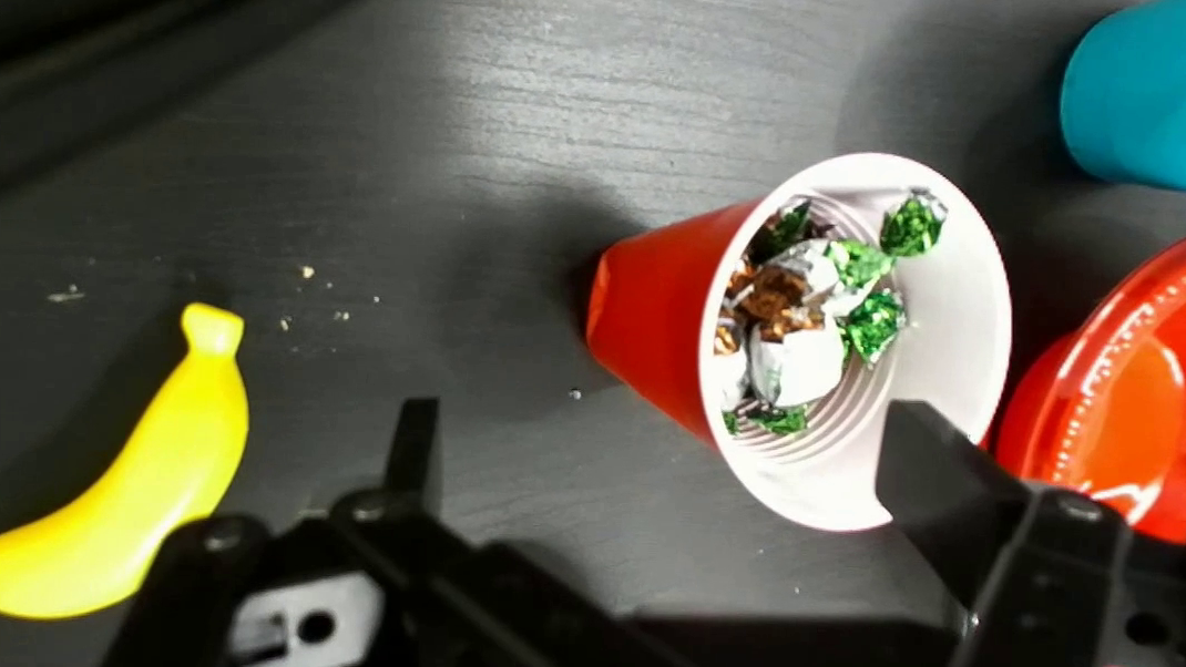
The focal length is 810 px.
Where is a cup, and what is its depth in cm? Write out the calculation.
Position in the image: (1135, 75)
Edge pixels: (1133, 7), (1133, 182)
Size in pixels = 182 - 7 = 175 px
Actual size ≈ 5.9 cm
Distance from the camera = focal length * actual size / size in pixels = 810 * 5.9 / 175 = 27.3 cm
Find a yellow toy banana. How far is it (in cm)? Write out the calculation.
Position in the image: (61, 565)
Edge pixels: (16, 615), (236, 367)
Size in pixels = sqrt((236 - 16)^2 + (615 - 367)^2) = 332 px
Actual size ≈ 8.5 cm
Distance from the camera = focal length * actual size / size in pixels = 810 * 8.5 / 332 = 20.7 cm
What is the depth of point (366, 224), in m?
0.237
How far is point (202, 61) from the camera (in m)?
0.217
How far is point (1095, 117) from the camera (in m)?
0.283
